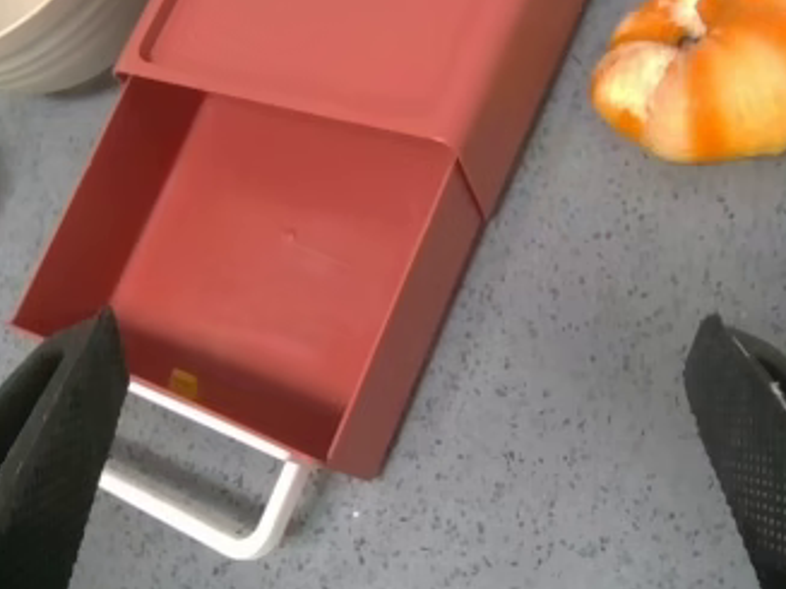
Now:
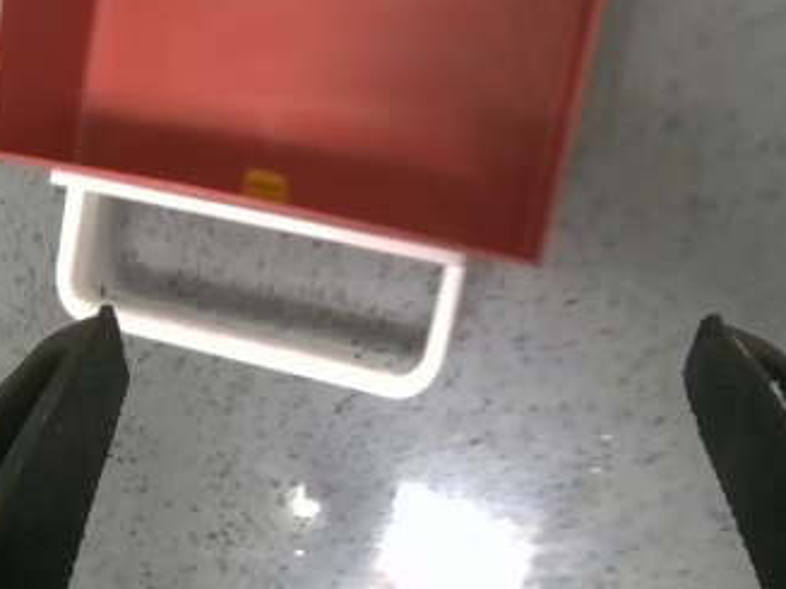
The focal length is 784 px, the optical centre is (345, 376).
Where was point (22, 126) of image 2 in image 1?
[50, 316]
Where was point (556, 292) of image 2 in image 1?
[393, 508]
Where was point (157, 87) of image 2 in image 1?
[157, 309]
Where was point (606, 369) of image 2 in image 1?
[421, 580]
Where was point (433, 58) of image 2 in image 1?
[338, 318]
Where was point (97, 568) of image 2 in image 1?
out of view
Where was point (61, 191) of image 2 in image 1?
hidden
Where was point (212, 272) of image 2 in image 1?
[157, 445]
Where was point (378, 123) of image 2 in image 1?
[292, 357]
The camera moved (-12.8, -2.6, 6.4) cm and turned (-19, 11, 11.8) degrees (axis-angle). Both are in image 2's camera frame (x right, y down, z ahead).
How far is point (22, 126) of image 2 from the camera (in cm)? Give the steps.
Same point in image 1: (50, 316)
Lens distortion: small
Corrected for the turn = (50, 316) rotated by (19, -11, -11.8) degrees = (-207, 111)
Parallax in x = -207 - 22 = -229 px
Pixels from centre = -207 - 345 = -552 px
Depth = (focal length * move right - pixels from centre * move ahead) / parallax = (784 * (-12.8) - (-552) * 6.4) / (-229) = (-10035.2 - (-3532.8)) / (-229) = -6502.4 / (-229) = 28.4 cm
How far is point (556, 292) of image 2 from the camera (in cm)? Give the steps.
Same point in image 1: (393, 508)
Lens distortion: small
Corrected for the turn = (393, 508) rotated by (19, -11, -11.8) degrees = (241, 250)
Parallax in x = 241 - 556 = -315 px
Pixels from centre = 241 - 345 = -104 px
Depth = (focal length * move right - pixels from centre * move ahead) / parallax = (784 * (-12.8) - (-104) * 6.4) / (-315) = (-10035.2 - (-665.6)) / (-315) = -9369.6 / (-315) = 29.7 cm
